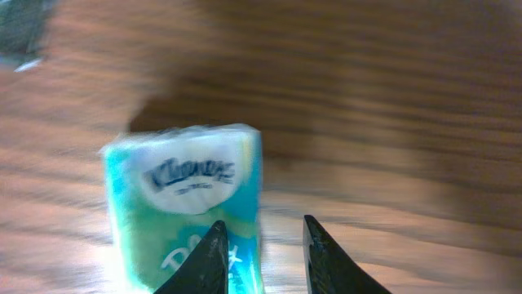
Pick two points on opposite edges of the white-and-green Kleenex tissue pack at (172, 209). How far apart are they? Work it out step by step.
Physical size ≈ 4.7 cm
Opposite edges: (109, 210), (257, 208)
Size in the image = √((257 − 109)² + (210 − 208)²) = 148 px
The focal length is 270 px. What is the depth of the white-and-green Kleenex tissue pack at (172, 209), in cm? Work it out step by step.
Distance = focal length × physical size / size in the image = 270 × 4.7 / 148 = 8.6 cm
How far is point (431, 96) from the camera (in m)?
0.13
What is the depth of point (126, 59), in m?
0.10
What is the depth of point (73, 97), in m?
0.10
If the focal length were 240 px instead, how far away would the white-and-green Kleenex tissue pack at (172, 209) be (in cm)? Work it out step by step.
Distance = focal length × physical size / size in the image = 240 × 4.7 / 148 = 7.6 cm
